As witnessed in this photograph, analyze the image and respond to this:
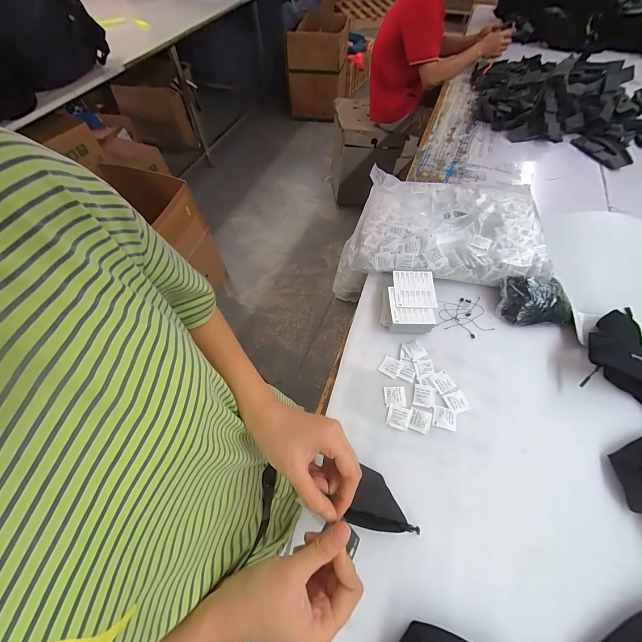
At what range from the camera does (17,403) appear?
145 mm

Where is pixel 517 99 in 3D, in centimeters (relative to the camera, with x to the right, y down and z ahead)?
(75.4, -85.0, 110.8)

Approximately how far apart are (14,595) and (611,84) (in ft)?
5.993

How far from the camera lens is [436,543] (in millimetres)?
453

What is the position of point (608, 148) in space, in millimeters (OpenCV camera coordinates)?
(1004, -603, 1009)

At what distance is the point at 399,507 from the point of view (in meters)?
0.462

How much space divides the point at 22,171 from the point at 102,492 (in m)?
0.180

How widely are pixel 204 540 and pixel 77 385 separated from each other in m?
0.177

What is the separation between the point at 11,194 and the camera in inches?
5.71

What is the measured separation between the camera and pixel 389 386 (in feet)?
1.904

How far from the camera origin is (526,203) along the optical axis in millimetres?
743

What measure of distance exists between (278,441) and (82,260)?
198 mm

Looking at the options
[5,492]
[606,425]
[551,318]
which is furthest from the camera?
[551,318]

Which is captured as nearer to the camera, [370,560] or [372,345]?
[370,560]

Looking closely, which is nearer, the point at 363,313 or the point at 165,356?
the point at 165,356

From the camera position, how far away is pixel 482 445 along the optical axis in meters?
0.526

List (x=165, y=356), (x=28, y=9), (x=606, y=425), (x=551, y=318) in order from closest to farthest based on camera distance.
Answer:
(x=165, y=356)
(x=606, y=425)
(x=551, y=318)
(x=28, y=9)

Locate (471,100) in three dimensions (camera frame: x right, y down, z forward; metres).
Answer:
(0.648, -0.948, 1.244)

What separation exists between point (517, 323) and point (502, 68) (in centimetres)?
149.2

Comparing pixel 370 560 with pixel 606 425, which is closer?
pixel 370 560

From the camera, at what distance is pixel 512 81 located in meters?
1.169

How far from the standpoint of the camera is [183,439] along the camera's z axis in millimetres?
200

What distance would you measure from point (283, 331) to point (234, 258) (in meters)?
0.638
